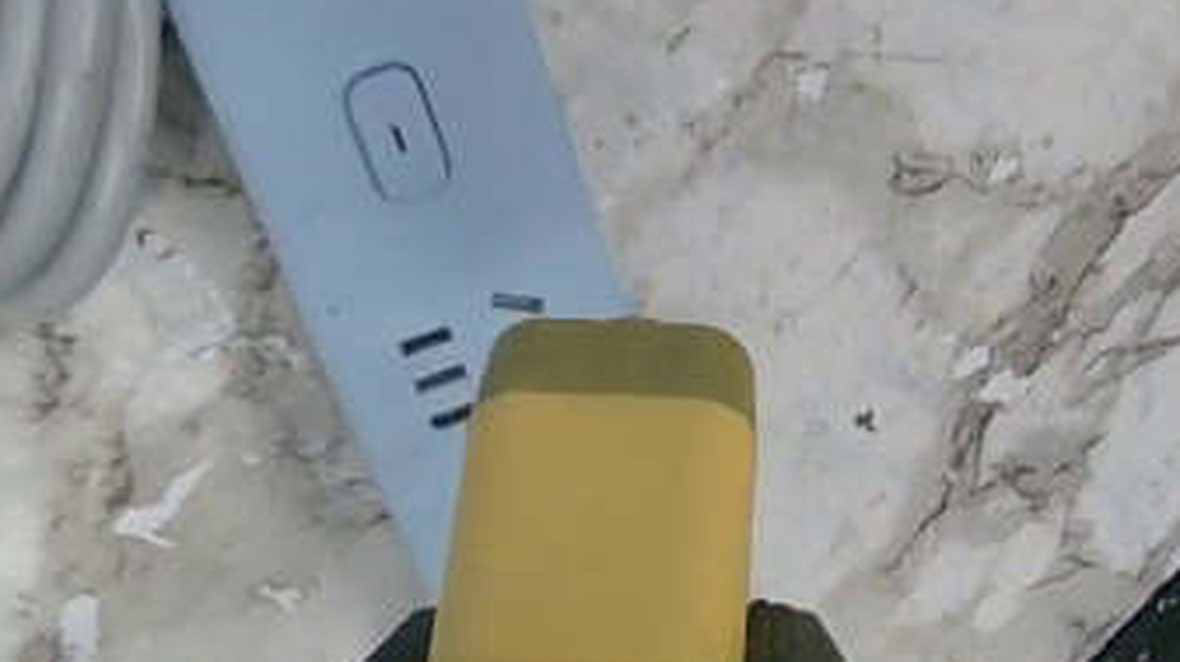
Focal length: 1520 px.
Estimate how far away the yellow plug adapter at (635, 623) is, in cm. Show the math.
Real span ≈ 2.5 cm
Edges: (439, 610), (743, 631)
Span in pixels = √((743 - 439)² + (631 - 610)²) = 305 px
Depth = focal length × real span / span in pixels = 1520 × 2.5 / 305 = 12.5 cm
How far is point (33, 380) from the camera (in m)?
0.227
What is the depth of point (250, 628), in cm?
25.6
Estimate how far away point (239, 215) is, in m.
0.232
